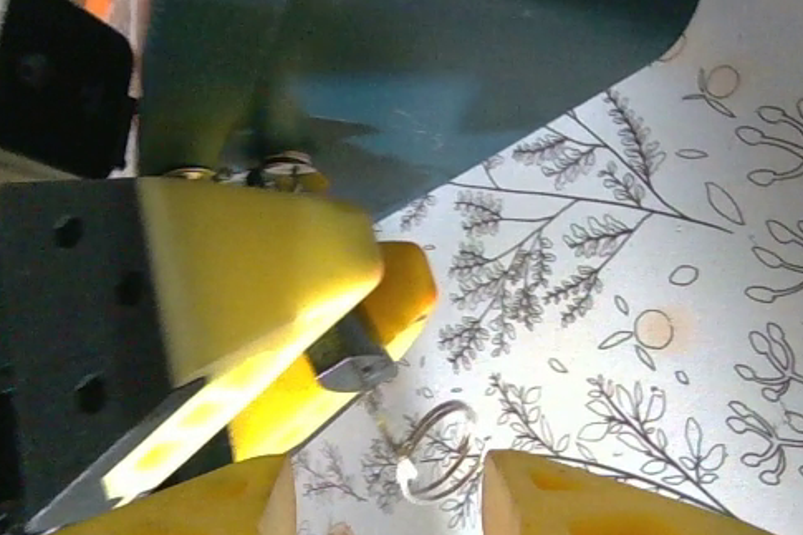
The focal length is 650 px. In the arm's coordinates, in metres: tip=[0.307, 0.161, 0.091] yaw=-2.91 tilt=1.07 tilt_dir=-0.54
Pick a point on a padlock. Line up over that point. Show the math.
Padlock: at (355, 353)
Spot straight below the gripper: (669, 444)
Error right in the picture ≈ -0.020 m
Error up in the picture ≈ 0.020 m
Picture right, in the arm's axes = (cos(yaw), sin(yaw)) = (cos(-2.91), sin(-2.91)) = (-0.973, -0.230)
Picture up, in the arm's axes = (-sin(yaw), cos(yaw)) = (0.230, -0.973)
Move = error right · picture right + error up · picture up = -0.020 · (-0.973, -0.230) + 0.020 · (0.230, -0.973) = (0.024, -0.015) m
New position = tip + move = (0.307, 0.161) + (0.024, -0.015) = (0.331, 0.146) m
Distance to move = √(0.024² + (-0.015)²) = 0.028 m
Lined up to begin with (within 0.02 m)? 0.028 ≥ 0.02, so no
